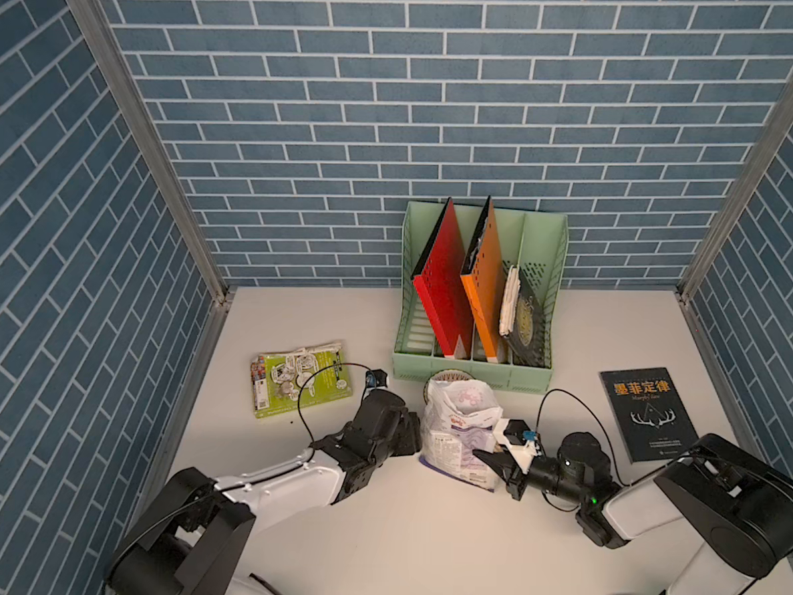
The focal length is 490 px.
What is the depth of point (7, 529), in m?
0.65
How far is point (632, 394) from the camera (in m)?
1.03
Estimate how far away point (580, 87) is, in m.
0.88
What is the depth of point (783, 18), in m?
0.81
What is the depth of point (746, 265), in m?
1.05
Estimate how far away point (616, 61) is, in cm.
85.1
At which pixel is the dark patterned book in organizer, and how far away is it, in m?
(528, 345), 0.995 m
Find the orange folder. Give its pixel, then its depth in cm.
(485, 292), 92.5 cm
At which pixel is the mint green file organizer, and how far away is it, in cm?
(537, 240), 105.0 cm
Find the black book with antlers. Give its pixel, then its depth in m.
(654, 425), 0.985 m
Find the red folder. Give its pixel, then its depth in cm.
(442, 289), 86.4 cm
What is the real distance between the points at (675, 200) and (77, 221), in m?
1.13
